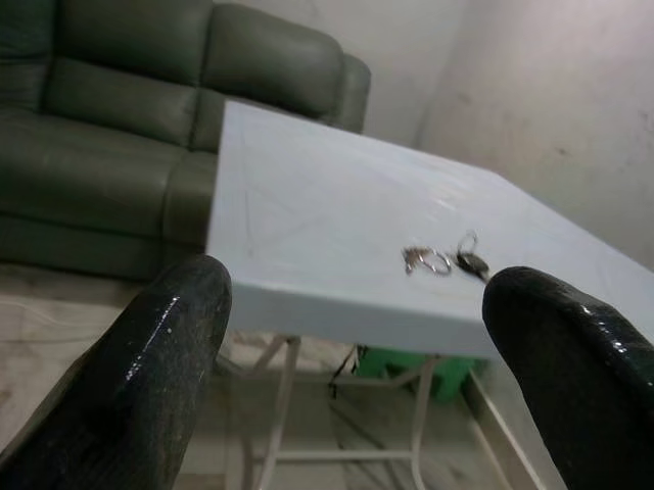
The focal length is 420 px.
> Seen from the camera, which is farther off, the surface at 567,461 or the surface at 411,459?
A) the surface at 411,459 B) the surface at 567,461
A
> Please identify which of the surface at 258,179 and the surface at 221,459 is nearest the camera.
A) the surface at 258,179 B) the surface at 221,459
A
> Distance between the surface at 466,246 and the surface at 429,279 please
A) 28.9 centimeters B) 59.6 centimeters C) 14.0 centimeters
C
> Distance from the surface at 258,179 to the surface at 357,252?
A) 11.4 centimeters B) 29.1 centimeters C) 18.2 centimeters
C
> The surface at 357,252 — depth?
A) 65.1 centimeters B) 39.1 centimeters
B
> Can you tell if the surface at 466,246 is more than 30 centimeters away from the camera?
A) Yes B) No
A
